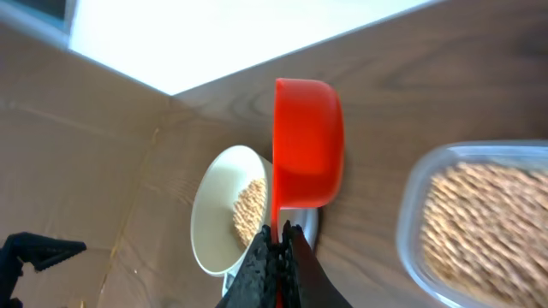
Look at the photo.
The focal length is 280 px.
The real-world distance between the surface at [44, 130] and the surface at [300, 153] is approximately 1.04m.
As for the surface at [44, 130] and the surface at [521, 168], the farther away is the surface at [44, 130].
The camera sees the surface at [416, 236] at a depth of 0.22m.
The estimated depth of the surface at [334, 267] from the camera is 0.33m.
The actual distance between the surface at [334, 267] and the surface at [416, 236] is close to 0.14m.
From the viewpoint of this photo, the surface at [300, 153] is 0.09m away.
